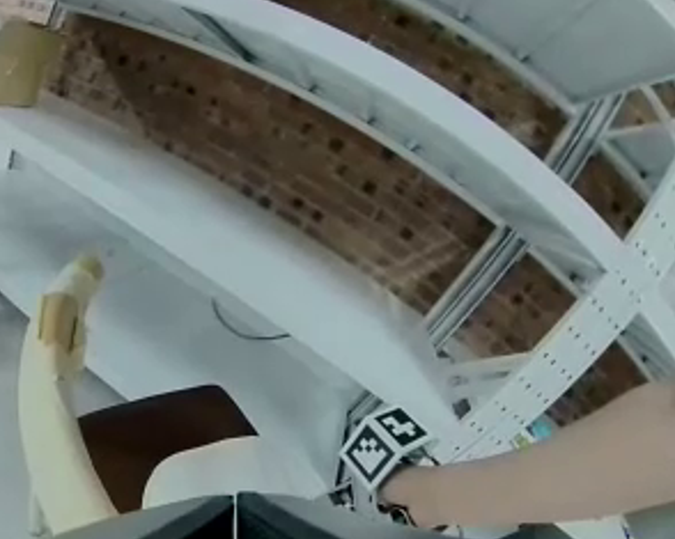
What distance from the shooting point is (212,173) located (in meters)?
1.25

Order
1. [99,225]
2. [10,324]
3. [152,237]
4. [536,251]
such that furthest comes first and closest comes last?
[99,225] → [536,251] → [10,324] → [152,237]

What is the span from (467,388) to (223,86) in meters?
1.23

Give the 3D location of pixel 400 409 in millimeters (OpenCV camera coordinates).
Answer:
(86, 173, 426)

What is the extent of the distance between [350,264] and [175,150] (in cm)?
79.9

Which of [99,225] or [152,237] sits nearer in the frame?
[152,237]

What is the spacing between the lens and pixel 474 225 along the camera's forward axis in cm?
120.8

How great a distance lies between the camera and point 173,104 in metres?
1.20

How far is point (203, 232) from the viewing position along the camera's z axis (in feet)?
2.25

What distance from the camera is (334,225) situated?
1260mm

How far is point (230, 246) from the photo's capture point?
711mm

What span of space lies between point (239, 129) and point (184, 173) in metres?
0.30

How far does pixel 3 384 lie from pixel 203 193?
78.9 cm

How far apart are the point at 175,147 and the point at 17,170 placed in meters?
0.92

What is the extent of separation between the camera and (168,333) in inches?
38.68

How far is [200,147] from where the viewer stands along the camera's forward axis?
123.4cm

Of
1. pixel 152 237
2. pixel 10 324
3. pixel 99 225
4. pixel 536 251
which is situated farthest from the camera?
pixel 99 225

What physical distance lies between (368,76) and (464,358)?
0.95 metres

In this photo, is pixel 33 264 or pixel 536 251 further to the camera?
pixel 536 251

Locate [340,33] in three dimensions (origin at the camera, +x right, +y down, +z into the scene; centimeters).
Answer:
(2.2, -36.5, 51.3)

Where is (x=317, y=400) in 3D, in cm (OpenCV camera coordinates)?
(-5.4, 45.2, 115.8)

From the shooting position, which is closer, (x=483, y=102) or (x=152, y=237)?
(x=152, y=237)

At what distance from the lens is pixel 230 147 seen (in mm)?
1227
